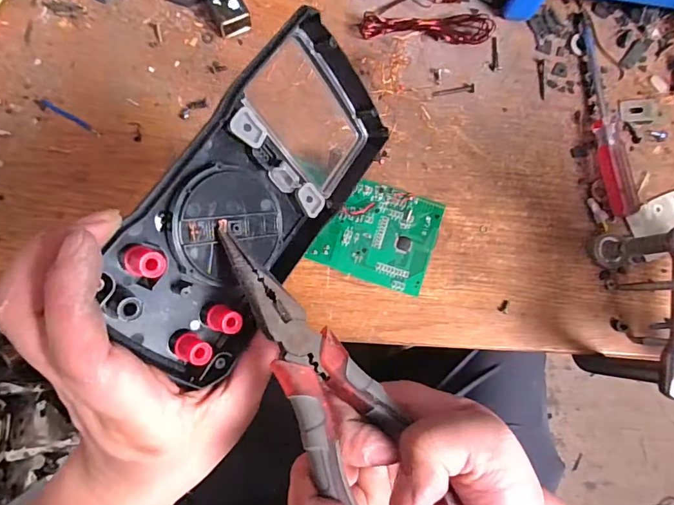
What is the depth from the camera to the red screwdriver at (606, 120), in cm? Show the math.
Edges: (580, 27), (627, 216)
Actual size across the view ≈ 15.8 cm
Apparent size = √((627 − 580)² + (216 − 27)²) = 195 px
Focal length ≈ 450 px
Distance from the camera = focal length × actual size / apparent size = 450 × 15.8 / 195 = 36.5 cm
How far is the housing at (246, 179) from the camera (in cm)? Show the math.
Edges: (338, 43), (125, 348)
Actual size across the view ≈ 18.1 cm
Apparent size = √((338 − 125)² + (348 − 43)²) = 372 px
Distance from the camera = focal length × actual size / apparent size = 450 × 18.1 / 372 = 21.9 cm
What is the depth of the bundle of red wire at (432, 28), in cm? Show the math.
Edges: (357, 27), (495, 28)
Actual size across the view ≈ 11.0 cm
Apparent size = √((495 − 357)² + (28 − 27)²) = 138 px
Distance from the camera = focal length × actual size / apparent size = 450 × 11.0 / 138 = 35.9 cm
